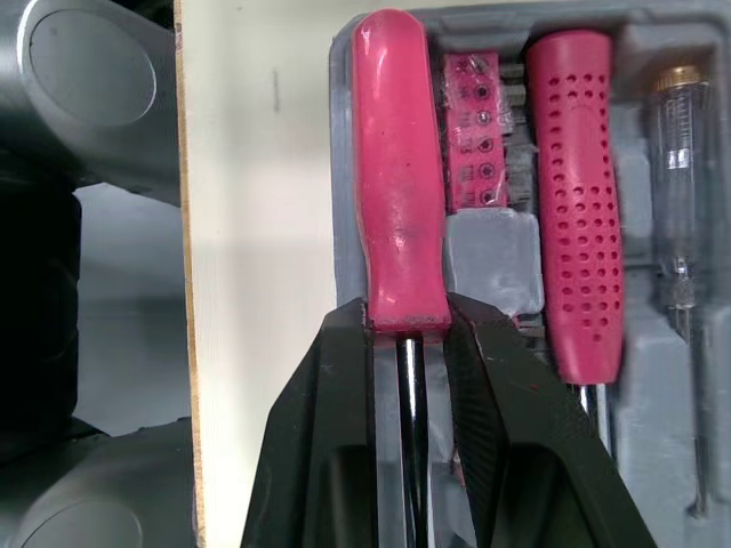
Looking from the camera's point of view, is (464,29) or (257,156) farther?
(257,156)

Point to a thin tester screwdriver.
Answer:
[680,228]

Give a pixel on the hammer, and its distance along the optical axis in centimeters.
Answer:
(577, 194), 12.0 centimeters

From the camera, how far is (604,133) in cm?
12.1

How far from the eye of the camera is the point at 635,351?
0.12 meters

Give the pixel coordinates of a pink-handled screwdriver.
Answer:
(399, 171)

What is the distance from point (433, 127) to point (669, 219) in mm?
78

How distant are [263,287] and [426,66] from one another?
10.6 centimetres

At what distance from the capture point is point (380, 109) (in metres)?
0.10

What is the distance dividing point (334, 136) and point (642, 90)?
9.1cm

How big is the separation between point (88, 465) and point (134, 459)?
0.02 meters

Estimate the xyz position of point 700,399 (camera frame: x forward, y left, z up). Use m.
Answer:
(0.121, -0.092, -0.034)

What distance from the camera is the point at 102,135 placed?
8.78 inches

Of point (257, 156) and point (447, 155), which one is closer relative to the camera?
point (447, 155)

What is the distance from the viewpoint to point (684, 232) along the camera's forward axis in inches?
4.88

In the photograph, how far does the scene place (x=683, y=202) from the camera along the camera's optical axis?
12.4cm

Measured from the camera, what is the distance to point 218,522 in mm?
178

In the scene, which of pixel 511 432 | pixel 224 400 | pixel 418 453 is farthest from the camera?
pixel 224 400

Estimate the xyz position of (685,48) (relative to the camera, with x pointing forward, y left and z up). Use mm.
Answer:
(120, -87, 62)

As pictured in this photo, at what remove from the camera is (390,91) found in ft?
0.32
